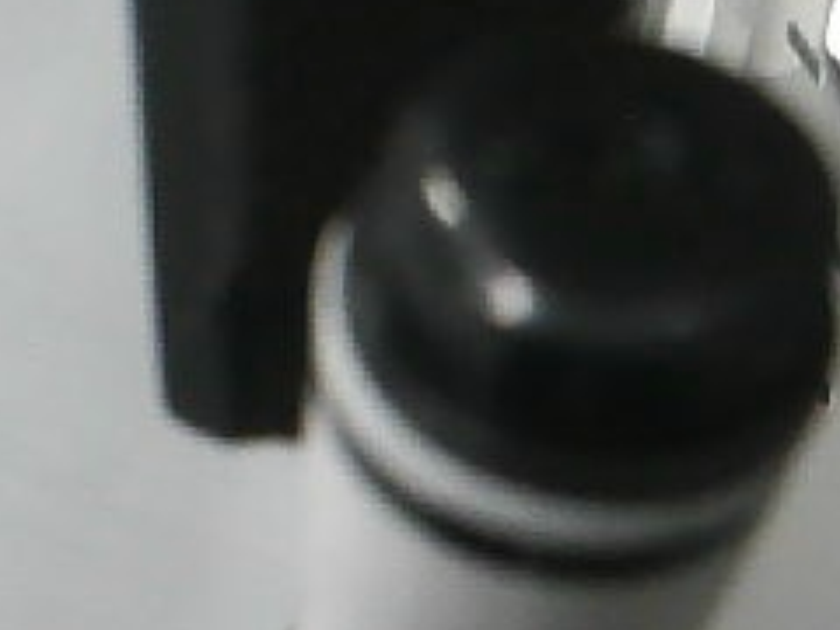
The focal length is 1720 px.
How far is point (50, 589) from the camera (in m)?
0.265
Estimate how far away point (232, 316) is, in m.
0.072
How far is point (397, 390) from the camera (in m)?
0.051
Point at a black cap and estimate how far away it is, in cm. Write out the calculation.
Pixel: (593, 229)
Edge pixels: (351, 267), (827, 267)
Span in the image = 827 - 351 = 476 px
Physical span ≈ 1.4 cm
Depth = focal length · physical span / span in the image = 1720 · 1.4 / 476 = 5.1 cm
